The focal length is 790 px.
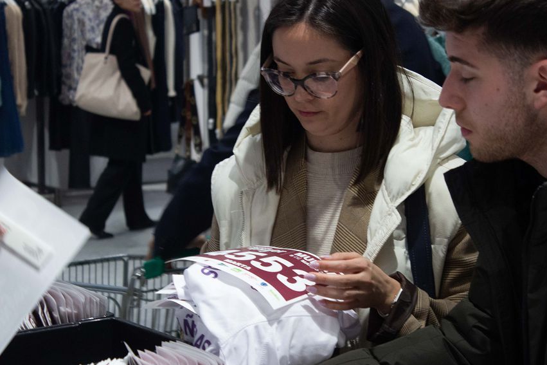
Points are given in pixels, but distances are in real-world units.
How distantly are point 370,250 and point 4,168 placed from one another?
0.80 metres

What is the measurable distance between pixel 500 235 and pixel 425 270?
24 cm

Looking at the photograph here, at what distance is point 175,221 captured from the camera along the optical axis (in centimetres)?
240

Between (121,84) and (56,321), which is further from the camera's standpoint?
(121,84)

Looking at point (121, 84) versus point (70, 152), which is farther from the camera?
point (70, 152)

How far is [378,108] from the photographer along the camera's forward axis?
186 centimetres

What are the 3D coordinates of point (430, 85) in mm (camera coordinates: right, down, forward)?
(381, -235, 1917)

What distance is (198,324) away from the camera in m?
1.48

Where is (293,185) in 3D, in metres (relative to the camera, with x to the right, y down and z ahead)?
(0.05, 0.01, 1.97)

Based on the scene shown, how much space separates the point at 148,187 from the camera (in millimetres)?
9098

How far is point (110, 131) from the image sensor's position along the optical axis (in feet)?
21.6

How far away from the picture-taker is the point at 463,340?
1594 mm

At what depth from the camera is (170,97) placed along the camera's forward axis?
7.61 m

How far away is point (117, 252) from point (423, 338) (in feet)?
15.6

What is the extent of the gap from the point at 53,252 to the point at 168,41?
6481 mm

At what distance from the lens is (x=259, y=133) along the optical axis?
2.08 metres

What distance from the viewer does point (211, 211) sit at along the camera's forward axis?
243 centimetres

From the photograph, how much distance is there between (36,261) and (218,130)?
581 centimetres

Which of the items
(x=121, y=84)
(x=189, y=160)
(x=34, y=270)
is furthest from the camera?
(x=121, y=84)

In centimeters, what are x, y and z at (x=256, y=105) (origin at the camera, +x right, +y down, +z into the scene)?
(-5, -22, 228)

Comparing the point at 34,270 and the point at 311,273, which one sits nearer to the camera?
the point at 34,270

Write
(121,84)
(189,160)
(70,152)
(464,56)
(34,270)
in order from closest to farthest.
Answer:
1. (34,270)
2. (464,56)
3. (189,160)
4. (121,84)
5. (70,152)

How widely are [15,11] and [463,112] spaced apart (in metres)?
6.29
